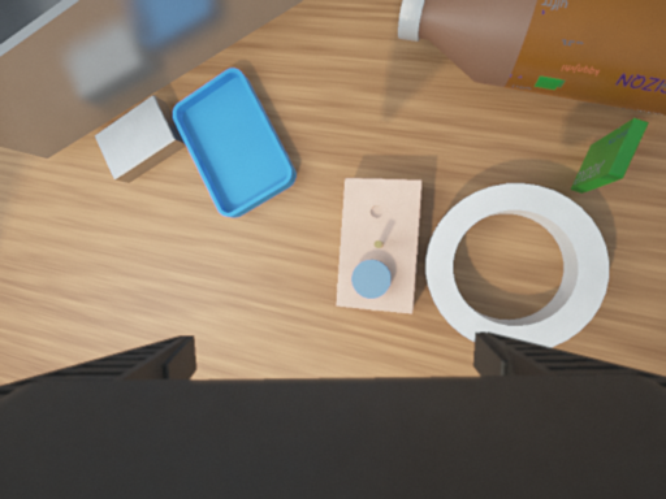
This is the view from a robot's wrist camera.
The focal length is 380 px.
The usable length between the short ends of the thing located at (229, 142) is 10.1 cm.
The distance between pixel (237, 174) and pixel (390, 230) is 13.8 cm.
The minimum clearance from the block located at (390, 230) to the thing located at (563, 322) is 0.7 cm.
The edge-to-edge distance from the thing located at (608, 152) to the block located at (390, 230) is 10.0 cm.
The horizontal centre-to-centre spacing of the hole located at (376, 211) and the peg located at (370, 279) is 4.7 cm.
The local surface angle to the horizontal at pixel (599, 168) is 90 deg.
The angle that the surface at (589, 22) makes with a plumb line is 72 deg.
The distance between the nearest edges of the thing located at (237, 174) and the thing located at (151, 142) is 0.4 cm.
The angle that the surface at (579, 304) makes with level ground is 0 deg.
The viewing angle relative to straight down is 12 deg.
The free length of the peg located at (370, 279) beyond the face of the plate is 0.9 cm.
